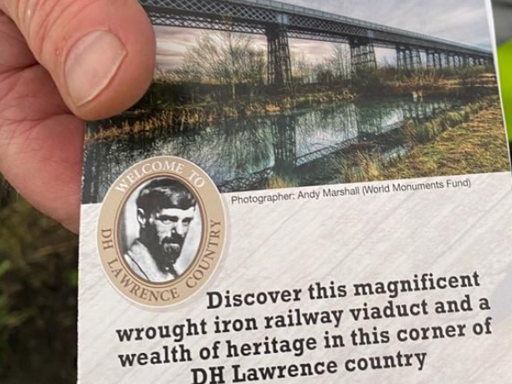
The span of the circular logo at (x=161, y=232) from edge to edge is 29 millimeters.
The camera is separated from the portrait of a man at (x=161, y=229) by 208 millimeters.
